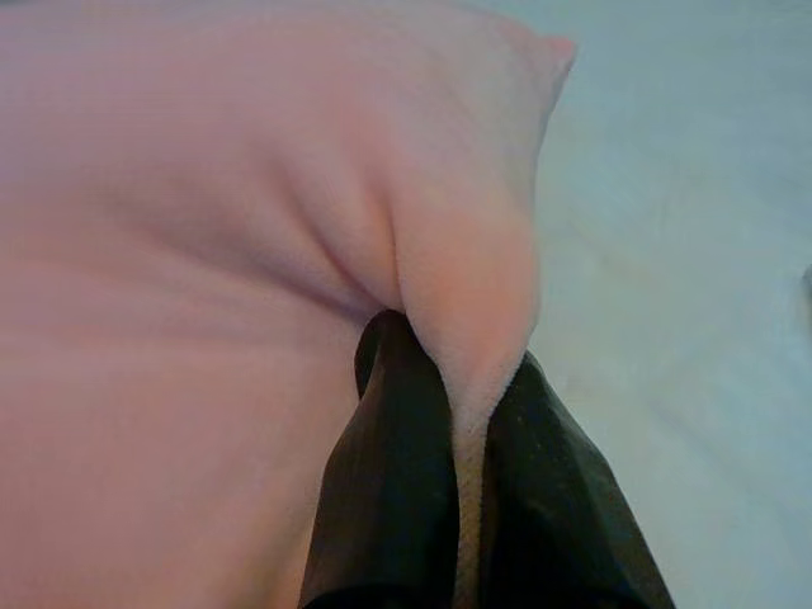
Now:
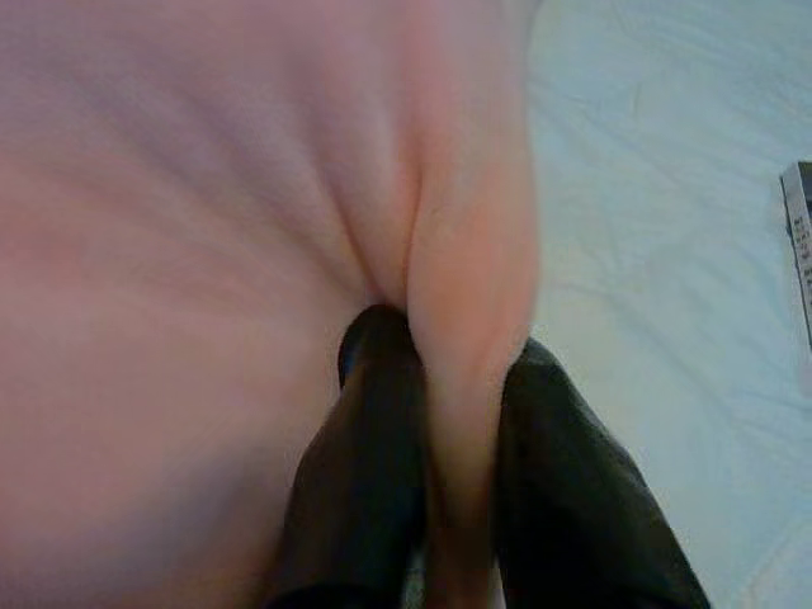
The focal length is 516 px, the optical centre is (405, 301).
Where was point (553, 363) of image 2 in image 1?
on the gripper
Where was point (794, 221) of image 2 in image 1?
out of view
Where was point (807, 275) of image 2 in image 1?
out of view
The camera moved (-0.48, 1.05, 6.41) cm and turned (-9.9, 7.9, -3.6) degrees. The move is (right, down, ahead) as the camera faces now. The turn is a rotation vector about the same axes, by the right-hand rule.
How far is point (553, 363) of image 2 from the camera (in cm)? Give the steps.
Same point in image 1: it moves with the camera, so can't triangulate
Depth ~ 7.1 cm
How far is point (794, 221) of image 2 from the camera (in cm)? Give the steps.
Same point in image 1: out of view, so can't triangulate
Depth ~ 25.5 cm
